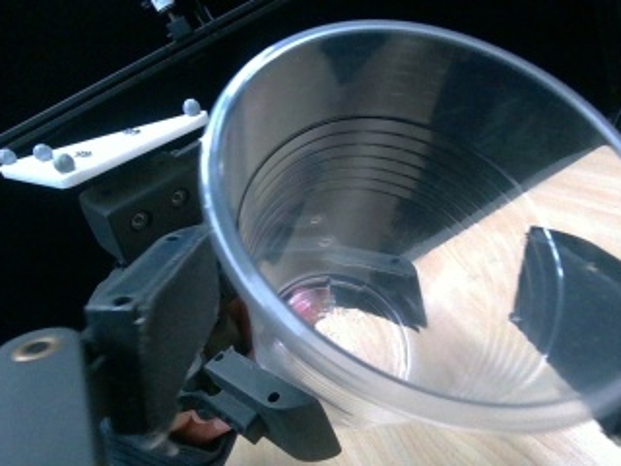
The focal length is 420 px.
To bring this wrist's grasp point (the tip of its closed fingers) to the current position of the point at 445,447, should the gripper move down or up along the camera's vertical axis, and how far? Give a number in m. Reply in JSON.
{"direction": "down", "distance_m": 0.138}

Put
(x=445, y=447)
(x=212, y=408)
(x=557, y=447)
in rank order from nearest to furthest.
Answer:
(x=212, y=408)
(x=557, y=447)
(x=445, y=447)

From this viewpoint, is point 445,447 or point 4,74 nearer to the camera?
point 445,447

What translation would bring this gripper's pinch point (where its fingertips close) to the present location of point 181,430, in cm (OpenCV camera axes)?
(-7.9, 9.4, 10.5)

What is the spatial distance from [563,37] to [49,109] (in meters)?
1.245

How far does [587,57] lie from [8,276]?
151.6 cm

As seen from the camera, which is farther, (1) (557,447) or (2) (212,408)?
(1) (557,447)

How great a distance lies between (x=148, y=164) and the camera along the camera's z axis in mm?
181

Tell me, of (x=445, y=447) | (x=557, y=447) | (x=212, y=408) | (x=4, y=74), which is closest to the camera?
(x=212, y=408)

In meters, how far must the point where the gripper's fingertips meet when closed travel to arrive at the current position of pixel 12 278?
0.986

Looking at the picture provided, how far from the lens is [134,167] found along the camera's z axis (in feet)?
0.587

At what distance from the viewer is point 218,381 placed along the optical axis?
4.94 inches

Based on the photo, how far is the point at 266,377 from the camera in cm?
11.6

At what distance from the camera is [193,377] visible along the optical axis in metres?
0.129

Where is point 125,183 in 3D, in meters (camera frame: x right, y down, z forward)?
(-0.075, -0.020, 0.173)

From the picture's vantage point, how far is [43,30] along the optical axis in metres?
0.822

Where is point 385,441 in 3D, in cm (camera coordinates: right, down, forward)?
(5.5, 15.2, 30.5)

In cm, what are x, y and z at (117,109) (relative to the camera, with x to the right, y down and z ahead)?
(-38.9, -24.9, 86.2)

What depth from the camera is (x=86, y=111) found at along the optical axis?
851mm

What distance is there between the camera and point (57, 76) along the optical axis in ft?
2.788

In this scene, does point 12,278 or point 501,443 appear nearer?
point 501,443

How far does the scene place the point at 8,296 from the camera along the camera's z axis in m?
0.883

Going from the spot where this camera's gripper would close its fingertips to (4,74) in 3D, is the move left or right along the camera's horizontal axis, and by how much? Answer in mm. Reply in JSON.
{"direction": "left", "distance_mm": 601}

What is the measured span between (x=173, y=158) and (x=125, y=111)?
0.782m

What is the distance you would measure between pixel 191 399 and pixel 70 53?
92.8 cm

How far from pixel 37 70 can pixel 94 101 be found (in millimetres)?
118

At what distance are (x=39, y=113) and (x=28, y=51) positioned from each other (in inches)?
4.54
